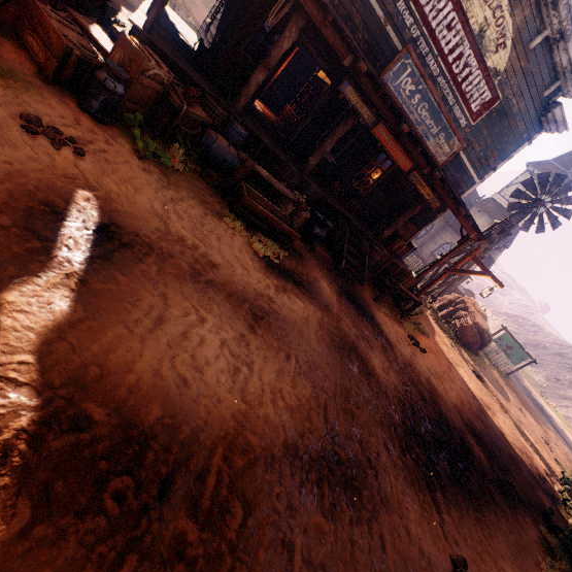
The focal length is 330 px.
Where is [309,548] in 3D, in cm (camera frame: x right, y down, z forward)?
(19, 219, 267)

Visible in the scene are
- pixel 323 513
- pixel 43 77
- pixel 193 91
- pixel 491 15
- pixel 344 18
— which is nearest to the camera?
pixel 323 513

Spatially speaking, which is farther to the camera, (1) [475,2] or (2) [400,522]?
(1) [475,2]

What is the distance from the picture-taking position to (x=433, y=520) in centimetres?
434

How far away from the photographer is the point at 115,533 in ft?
5.94

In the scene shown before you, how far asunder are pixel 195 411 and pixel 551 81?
15.0m

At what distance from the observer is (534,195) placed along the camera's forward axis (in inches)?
631

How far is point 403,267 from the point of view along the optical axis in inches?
504

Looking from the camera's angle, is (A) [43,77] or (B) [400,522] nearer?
(B) [400,522]

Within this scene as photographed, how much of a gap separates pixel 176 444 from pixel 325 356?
3197mm

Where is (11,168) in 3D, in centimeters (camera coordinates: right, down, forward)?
(-258, -110, 308)

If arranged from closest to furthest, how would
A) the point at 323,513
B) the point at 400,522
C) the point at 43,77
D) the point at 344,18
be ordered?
the point at 323,513 → the point at 400,522 → the point at 43,77 → the point at 344,18

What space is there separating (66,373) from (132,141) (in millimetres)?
4398

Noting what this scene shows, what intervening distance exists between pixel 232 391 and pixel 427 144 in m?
9.21

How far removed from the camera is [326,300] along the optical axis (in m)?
7.12

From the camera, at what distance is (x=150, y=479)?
214 centimetres

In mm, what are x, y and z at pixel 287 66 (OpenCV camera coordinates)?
(25, -10264, 15871)

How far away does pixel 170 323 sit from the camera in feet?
10.6

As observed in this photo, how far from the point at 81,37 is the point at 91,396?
564 centimetres

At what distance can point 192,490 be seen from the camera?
2293 millimetres

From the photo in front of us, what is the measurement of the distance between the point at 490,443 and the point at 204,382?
9.43 m

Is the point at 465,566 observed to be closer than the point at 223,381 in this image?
No

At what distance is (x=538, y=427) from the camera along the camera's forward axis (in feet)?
63.5
